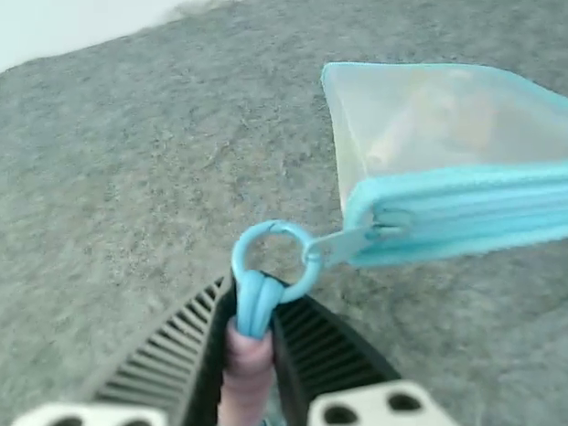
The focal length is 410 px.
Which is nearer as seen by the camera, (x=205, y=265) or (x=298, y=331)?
(x=298, y=331)

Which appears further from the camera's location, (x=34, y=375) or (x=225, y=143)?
(x=225, y=143)

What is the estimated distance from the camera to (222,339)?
0.104 metres

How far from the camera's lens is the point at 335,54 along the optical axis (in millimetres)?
328

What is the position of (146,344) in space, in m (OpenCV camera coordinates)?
(-0.030, 0.029, 0.091)

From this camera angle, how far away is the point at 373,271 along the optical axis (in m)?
0.214

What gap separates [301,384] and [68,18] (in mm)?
401

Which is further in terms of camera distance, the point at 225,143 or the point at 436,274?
the point at 225,143

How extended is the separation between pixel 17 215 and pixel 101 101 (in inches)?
4.40

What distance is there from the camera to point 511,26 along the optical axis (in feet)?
1.031

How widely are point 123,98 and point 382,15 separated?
224mm

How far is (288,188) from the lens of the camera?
0.831 feet

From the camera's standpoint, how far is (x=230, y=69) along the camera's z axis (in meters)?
0.335

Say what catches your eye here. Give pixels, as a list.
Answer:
- pouch (430,129)

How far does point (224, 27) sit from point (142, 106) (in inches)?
4.43

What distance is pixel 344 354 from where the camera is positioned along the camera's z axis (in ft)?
0.290

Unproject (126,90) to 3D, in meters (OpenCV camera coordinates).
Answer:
(-0.128, -0.100, 0.336)

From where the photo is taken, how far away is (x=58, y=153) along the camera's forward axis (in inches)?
11.86
